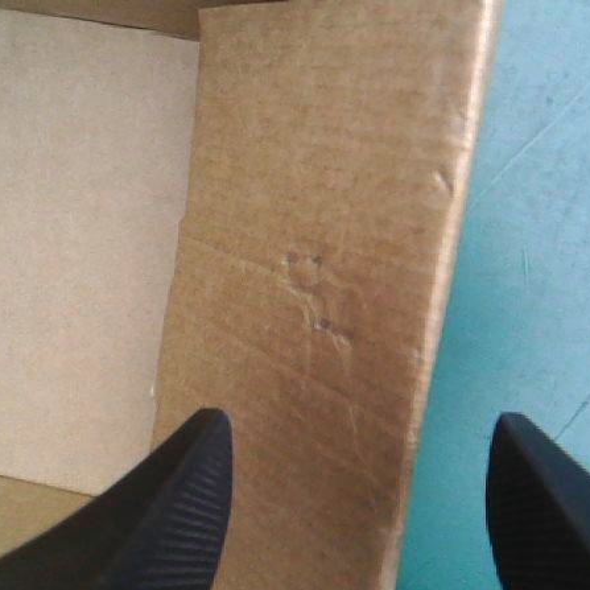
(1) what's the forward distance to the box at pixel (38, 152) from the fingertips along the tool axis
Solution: 0.137m forward.
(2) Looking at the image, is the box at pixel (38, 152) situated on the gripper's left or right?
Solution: Left, I think.
